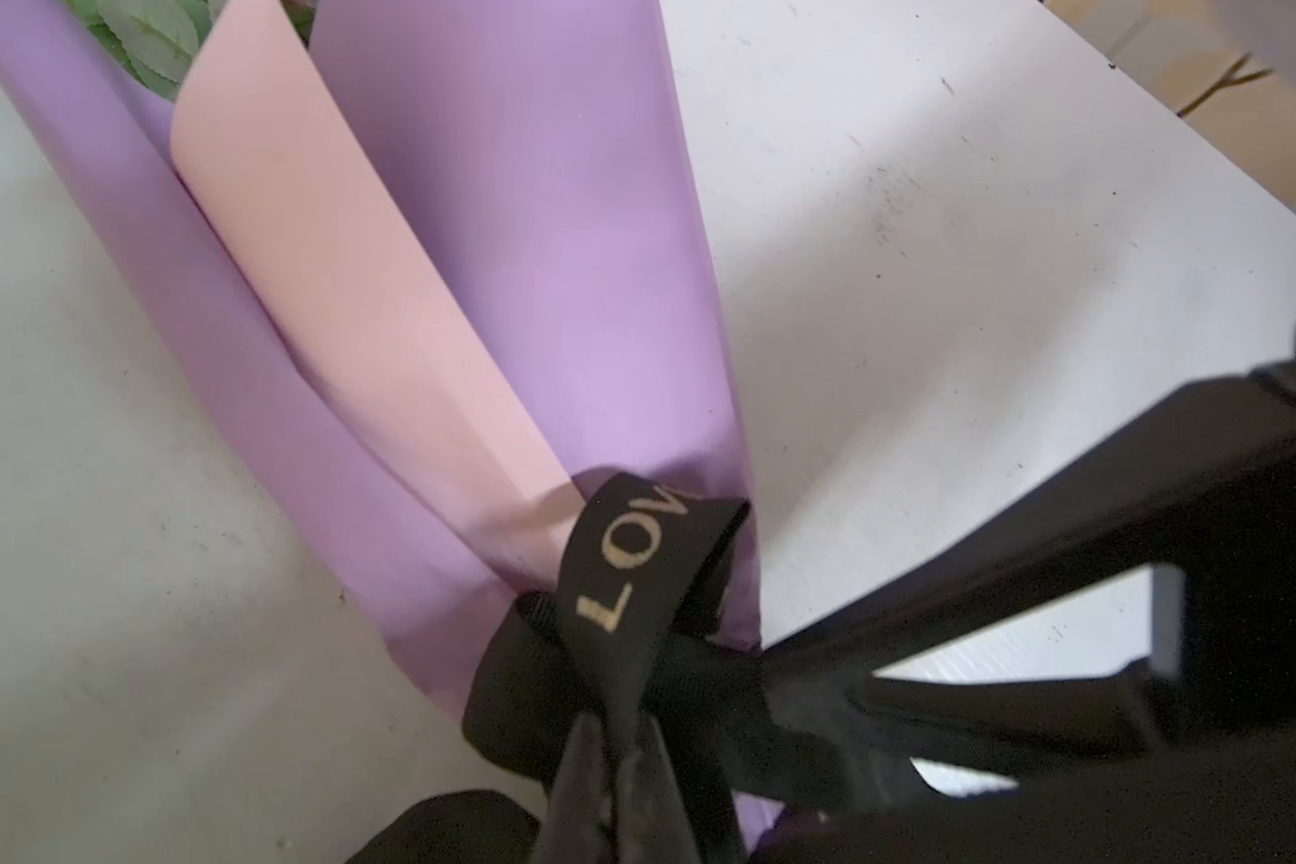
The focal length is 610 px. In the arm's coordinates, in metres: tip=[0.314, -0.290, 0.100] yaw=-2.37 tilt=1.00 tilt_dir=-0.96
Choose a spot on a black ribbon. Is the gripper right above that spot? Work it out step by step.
Black ribbon: pixel (626, 556)
Spot straight below the gripper: (536, 764)
Error right in the image: about -0.001 m
Error up in the image: about 0.025 m
Image right, in the arm's axes = (cos(yaw), sin(yaw)) = (cos(-2.37), sin(-2.37)) = (-0.717, -0.697)
Image up, in the arm's axes = (-sin(yaw), cos(yaw)) = (0.697, -0.717)
Move = error right * image right + error up * image up = -0.001 * (-0.717, -0.697) + 0.025 * (0.697, -0.717) = (0.018, -0.017) m
New position = tip + move = (0.314, -0.290) + (0.018, -0.017) = (0.332, -0.307) m
Distance to move = sqrt(0.018^2 + (-0.017)^2) = 0.025 m
Lined up (within 0.02 m)? 0.025 >= 0.02, so no
